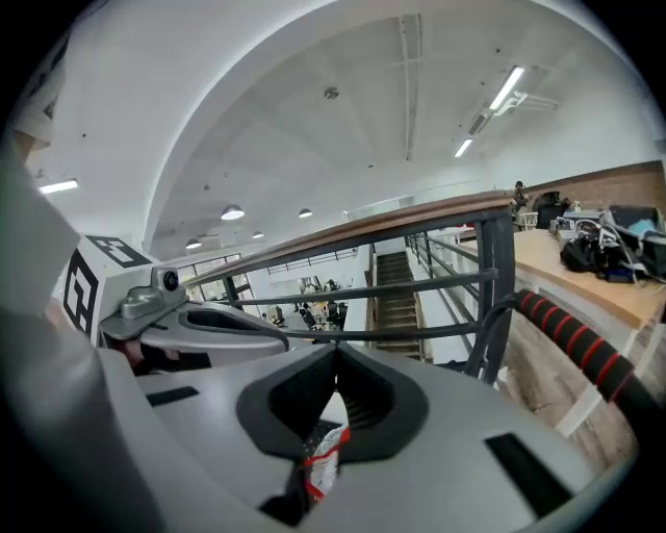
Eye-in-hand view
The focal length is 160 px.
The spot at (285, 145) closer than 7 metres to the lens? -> Yes
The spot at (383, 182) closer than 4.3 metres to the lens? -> No
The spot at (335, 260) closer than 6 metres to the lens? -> No
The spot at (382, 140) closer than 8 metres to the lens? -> Yes
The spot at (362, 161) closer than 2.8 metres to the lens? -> No
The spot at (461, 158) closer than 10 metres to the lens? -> Yes
